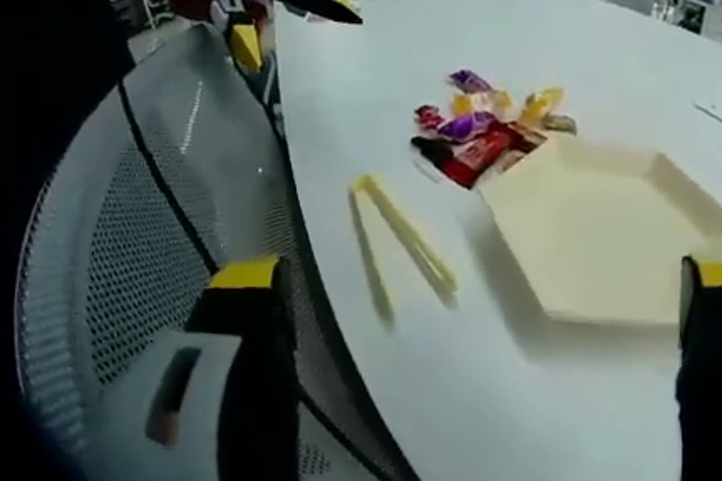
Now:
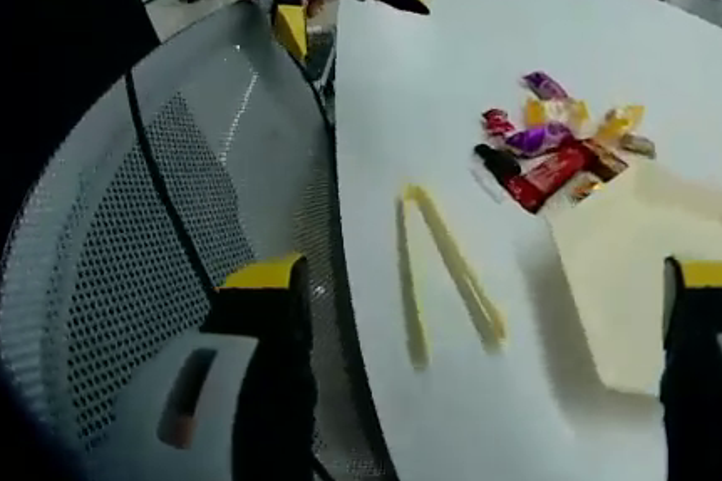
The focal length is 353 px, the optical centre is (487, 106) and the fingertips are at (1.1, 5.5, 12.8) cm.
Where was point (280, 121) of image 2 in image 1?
[238, 136]
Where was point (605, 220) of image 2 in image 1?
[533, 186]
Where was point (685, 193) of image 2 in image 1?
[606, 157]
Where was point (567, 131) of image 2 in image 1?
[492, 117]
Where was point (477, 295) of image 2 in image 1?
[429, 261]
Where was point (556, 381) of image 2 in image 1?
[509, 322]
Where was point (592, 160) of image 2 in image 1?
[517, 139]
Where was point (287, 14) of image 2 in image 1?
[242, 32]
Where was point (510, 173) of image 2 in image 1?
[444, 157]
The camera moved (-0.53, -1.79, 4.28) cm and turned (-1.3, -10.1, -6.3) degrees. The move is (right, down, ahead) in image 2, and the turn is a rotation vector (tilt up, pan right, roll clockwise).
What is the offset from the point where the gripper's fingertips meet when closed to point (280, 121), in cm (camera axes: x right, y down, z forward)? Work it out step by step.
In image 1: (238, 136)
Lens distortion: too large to triangulate
Depth ~ 28.4 cm
Right of the camera ~ -19.0 cm
Down from the camera ~ 1.3 cm
From the fingertips = (right, down, depth) - fingertips = (-19.0, 1.3, 28.4) - (1.1, 5.5, 12.8) = (-20.1, -4.2, 15.6) cm
Between the fingers? no
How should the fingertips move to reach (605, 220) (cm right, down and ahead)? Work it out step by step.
In image 1: (533, 186)
Lens distortion: too large to triangulate
Depth ~ 25.3 cm
Right of the camera ~ 9.2 cm
Down from the camera ~ 8.8 cm
From the fingertips = (right, down, depth) - fingertips = (9.2, 8.8, 25.3) - (1.1, 5.5, 12.8) = (8.1, 3.3, 12.5) cm
Between the fingers? no
